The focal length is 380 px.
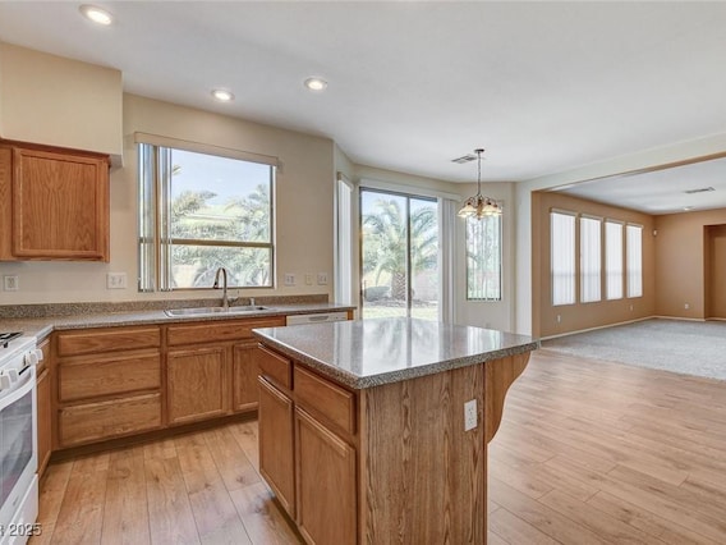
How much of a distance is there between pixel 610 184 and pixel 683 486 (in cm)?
535

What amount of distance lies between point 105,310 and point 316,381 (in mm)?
2425

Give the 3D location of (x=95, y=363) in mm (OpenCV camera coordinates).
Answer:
(-1790, 613, 2601)

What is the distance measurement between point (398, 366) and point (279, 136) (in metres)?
3.23

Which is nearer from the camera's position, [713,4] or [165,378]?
[713,4]

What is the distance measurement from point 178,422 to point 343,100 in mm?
2919

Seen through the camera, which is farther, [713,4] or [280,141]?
[280,141]

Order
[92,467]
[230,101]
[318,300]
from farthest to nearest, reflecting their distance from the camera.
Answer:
1. [318,300]
2. [230,101]
3. [92,467]

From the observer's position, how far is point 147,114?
129 inches

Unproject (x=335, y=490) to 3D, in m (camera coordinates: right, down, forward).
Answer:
(-0.10, 0.82, 1.42)

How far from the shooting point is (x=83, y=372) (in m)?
2.57

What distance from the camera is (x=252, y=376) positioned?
10.3 ft

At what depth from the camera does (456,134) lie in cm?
411

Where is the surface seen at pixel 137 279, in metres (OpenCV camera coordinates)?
(-1.87, 0.06, 3.21)

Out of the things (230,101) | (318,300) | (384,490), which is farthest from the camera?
(318,300)

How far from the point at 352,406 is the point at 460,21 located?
2244 mm

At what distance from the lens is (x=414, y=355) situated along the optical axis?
1.51 m

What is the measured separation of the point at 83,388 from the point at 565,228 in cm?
724

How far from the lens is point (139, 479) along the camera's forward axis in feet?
7.76

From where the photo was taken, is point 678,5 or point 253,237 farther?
point 253,237

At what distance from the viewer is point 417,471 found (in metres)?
1.40

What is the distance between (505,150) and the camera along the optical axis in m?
4.60

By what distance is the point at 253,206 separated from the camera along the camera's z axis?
381cm
